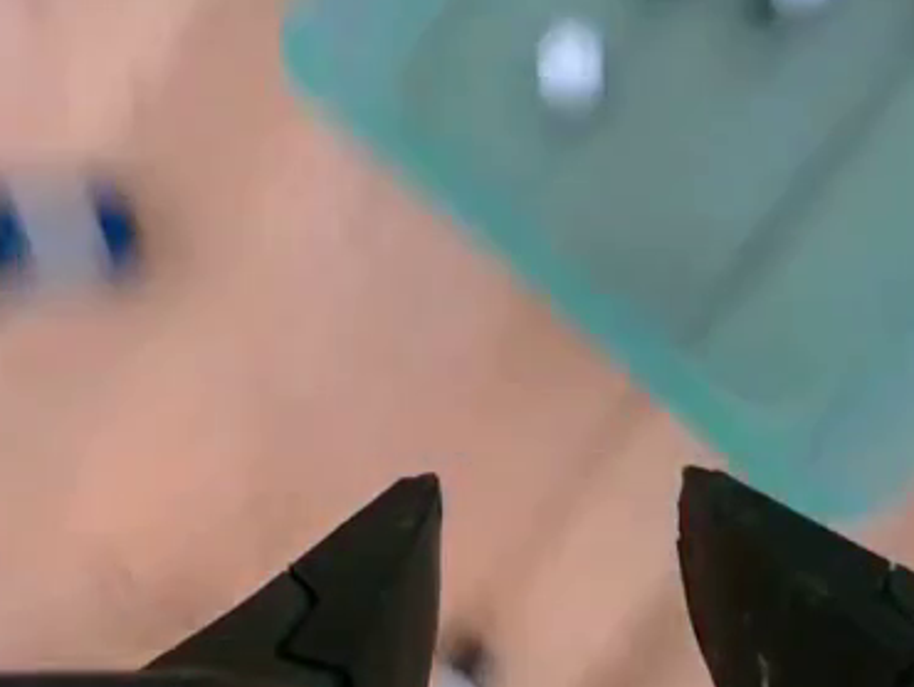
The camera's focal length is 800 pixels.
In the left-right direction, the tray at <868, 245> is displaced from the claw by 11.1 cm to the right.
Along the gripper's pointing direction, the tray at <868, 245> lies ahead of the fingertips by 14.9 cm.
